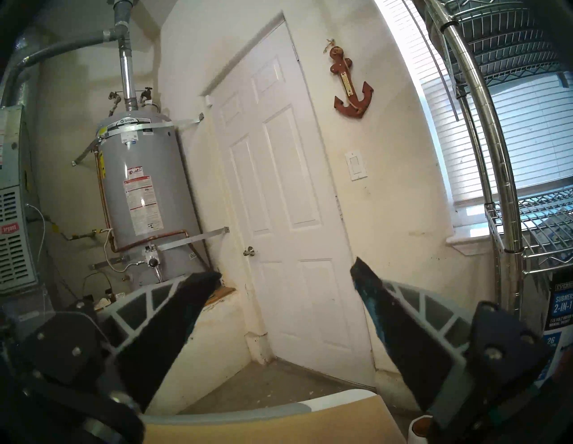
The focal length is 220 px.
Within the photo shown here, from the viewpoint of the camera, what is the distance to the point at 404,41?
656 millimetres

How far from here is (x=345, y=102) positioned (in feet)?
2.767

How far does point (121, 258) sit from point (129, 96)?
4.350 ft

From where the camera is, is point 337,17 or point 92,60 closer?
point 337,17

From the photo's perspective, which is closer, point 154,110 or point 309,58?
point 309,58

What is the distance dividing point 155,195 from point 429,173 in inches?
62.51

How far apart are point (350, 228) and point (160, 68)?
2.370 meters

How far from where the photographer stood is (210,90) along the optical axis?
4.894 feet

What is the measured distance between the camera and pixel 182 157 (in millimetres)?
1846

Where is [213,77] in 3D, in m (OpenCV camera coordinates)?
(-0.483, -0.954, 1.397)

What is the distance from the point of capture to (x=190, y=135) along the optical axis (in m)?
1.718

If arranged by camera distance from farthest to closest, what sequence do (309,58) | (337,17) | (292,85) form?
(292,85) > (309,58) > (337,17)

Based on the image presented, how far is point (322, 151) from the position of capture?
3.283 feet

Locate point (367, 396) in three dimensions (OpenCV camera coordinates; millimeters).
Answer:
(138, 296, 309)

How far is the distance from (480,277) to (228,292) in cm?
153.1

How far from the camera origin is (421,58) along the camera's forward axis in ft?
2.106

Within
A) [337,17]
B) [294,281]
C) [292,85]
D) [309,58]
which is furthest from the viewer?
[294,281]

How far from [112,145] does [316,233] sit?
5.004 feet

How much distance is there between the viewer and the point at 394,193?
79.4 cm

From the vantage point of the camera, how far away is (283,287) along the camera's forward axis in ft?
4.499

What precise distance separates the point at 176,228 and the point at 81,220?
0.859m

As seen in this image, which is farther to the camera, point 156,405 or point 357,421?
point 156,405

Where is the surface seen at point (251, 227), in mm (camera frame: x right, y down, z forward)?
(-218, 68, 1470)
